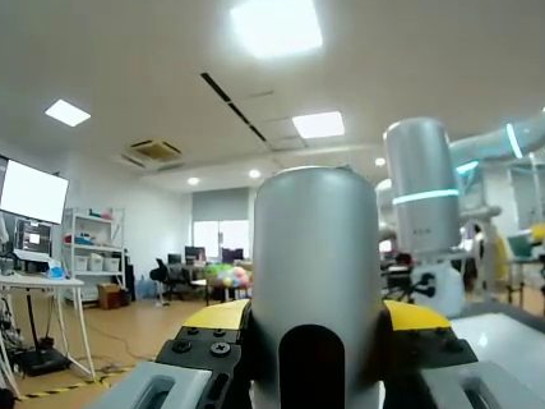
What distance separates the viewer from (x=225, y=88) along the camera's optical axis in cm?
264.6

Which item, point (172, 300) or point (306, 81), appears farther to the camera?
point (172, 300)

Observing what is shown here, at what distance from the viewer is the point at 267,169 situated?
4.928m

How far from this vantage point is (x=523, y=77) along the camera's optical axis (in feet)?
5.813

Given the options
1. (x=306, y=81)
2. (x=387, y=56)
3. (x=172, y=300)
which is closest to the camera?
(x=387, y=56)

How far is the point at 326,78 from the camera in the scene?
97.18 inches

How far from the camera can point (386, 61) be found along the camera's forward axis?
6.969 ft

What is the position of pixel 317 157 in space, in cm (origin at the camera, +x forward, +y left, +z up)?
(442.4, -73.8, 77.7)

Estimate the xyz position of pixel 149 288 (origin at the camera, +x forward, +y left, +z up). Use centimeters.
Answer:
(498.5, 256.6, -171.0)

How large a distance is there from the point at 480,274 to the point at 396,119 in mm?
2281

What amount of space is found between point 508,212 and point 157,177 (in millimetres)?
7058

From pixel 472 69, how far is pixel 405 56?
2.689ft

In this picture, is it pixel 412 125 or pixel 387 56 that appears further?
pixel 387 56

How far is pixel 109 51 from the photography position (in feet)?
6.126

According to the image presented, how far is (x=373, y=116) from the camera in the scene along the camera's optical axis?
10.365 ft

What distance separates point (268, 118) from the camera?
330.1 cm

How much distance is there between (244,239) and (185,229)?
5.021 feet
